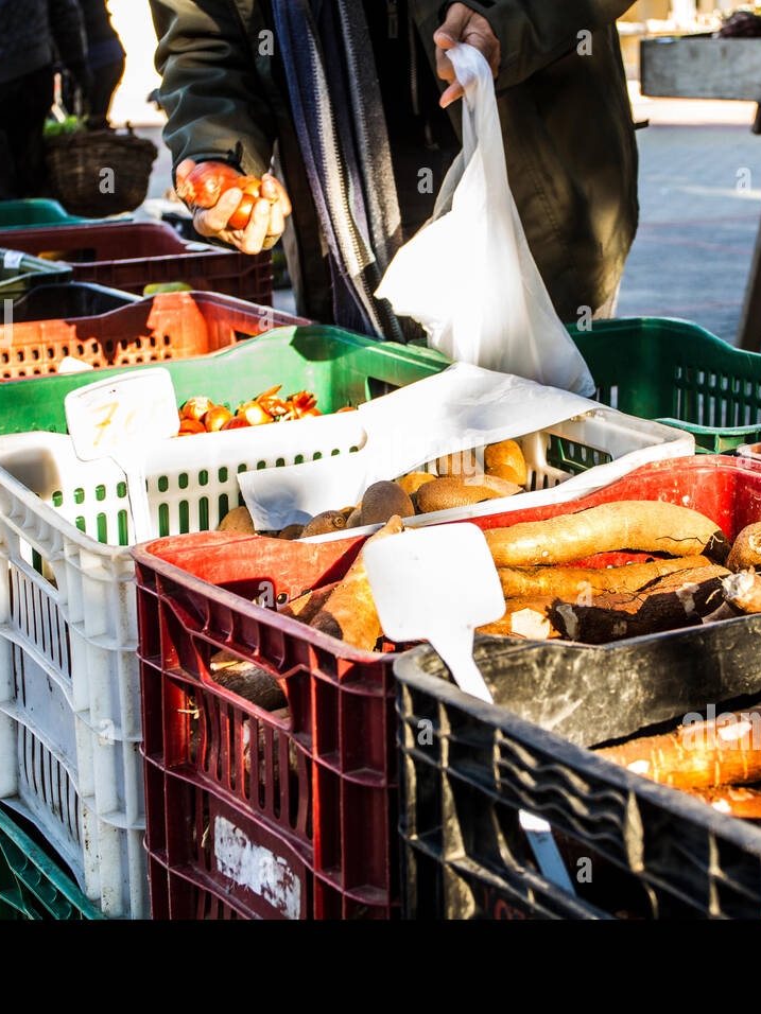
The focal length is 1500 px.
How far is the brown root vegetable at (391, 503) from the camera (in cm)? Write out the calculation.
Edge pixels: (359, 506), (414, 506)
Actual size ≈ 8.3 cm
Size in pixels = 414 − 359 = 55 px
Distance = focal length × actual size ÷ size in pixels = 1500 × 8.3 ÷ 55 = 226.4 cm
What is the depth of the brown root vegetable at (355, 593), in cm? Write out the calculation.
Edge pixels: (400, 516), (322, 631)
Actual size ≈ 16.2 cm
Size in pixels = √((400 − 322)² + (631 − 516)²) = 139 px
Distance = focal length × actual size ÷ size in pixels = 1500 × 16.2 ÷ 139 = 174.8 cm
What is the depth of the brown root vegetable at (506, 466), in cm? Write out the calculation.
Edge pixels: (511, 439), (511, 483)
Actual size ≈ 7.1 cm
Size in pixels = 483 − 439 = 44 px
Distance = focal length × actual size ÷ size in pixels = 1500 × 7.1 ÷ 44 = 242.0 cm
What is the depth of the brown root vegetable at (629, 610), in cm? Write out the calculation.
Edge pixels: (547, 617), (711, 595)
Actual size ≈ 20.4 cm
Size in pixels = √((711 − 547)² + (617 − 595)²) = 165 px
Distance = focal length × actual size ÷ size in pixels = 1500 × 20.4 ÷ 165 = 185.5 cm
